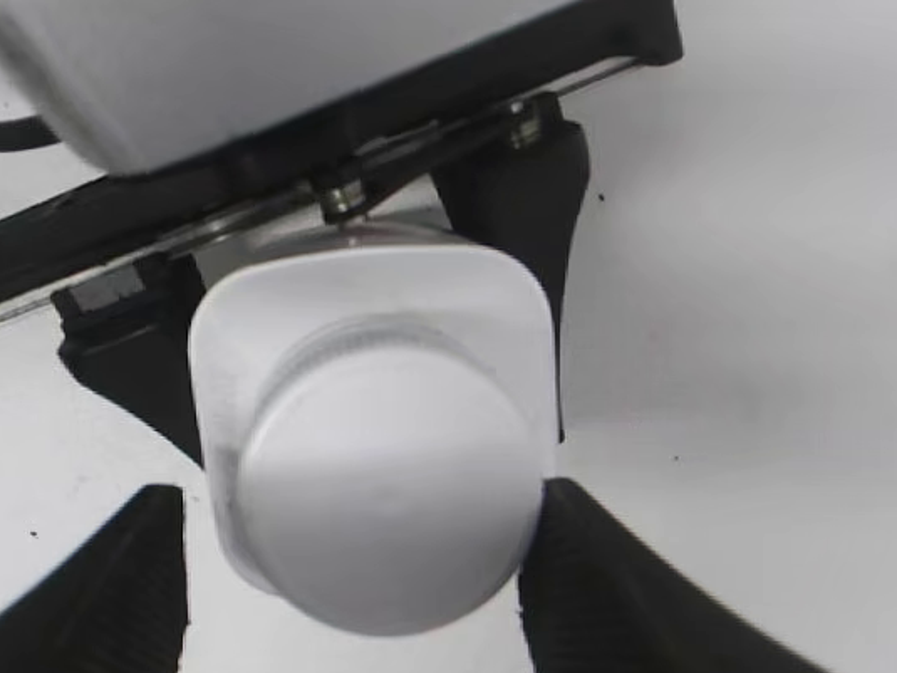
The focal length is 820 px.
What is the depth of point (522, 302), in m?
0.126
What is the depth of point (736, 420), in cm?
22.6
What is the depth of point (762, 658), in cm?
7.5
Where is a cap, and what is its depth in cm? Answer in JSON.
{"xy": [384, 506], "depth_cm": 10.1}
